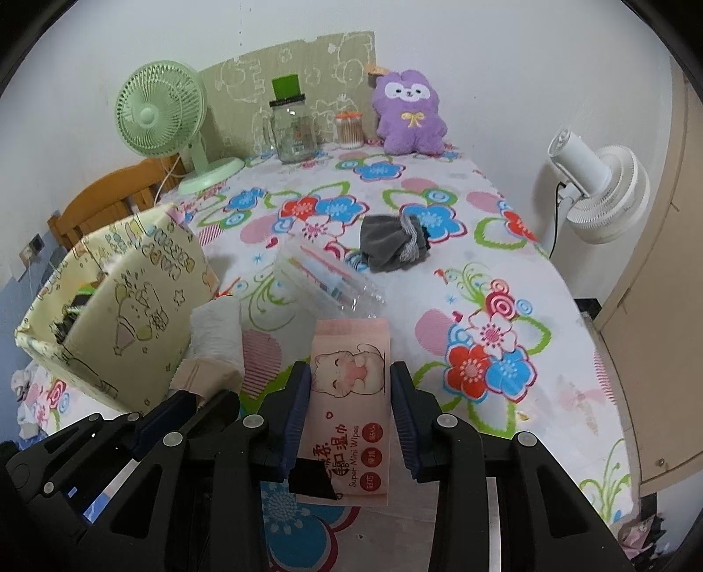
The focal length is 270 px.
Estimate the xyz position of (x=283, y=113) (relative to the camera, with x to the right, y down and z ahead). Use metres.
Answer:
(-0.125, -0.356, 0.414)

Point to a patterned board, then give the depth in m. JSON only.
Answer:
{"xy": [264, 75], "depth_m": 0.447}

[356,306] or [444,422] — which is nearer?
[444,422]

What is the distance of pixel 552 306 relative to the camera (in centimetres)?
18.6

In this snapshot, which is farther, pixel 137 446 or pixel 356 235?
pixel 356 235

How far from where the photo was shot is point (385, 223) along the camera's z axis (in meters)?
0.225

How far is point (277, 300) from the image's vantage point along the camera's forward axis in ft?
0.750

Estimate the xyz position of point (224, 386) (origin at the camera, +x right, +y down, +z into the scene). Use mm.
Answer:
(-66, 45, 128)

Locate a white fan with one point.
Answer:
[602, 194]

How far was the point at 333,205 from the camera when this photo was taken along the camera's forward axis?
13.17 inches

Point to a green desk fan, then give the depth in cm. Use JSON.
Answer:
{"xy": [161, 117], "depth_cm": 31.9}

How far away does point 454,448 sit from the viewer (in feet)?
0.209

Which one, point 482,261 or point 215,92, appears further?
point 215,92

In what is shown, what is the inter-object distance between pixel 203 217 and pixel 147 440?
1.275 ft

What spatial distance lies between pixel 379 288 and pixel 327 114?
0.535m

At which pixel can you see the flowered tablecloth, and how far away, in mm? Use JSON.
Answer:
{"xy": [505, 317], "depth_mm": 186}

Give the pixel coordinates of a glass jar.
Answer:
[293, 132]

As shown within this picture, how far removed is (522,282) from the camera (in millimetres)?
208

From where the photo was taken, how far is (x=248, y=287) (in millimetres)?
244

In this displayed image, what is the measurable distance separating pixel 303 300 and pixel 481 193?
11.52 inches

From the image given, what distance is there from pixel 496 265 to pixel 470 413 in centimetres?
14.7

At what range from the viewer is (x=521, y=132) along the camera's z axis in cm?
49.3
